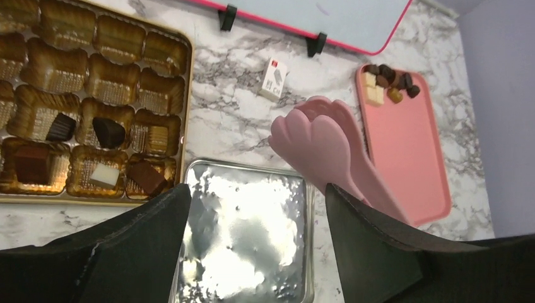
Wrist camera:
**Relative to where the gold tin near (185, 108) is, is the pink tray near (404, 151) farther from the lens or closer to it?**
Farther

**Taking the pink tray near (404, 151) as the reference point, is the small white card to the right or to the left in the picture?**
Left

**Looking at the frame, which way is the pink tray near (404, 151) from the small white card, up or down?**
Down

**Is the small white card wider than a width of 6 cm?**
No

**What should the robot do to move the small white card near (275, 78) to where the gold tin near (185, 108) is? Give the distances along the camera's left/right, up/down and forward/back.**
9.4 cm left, 6.0 cm down and 11.0 cm back

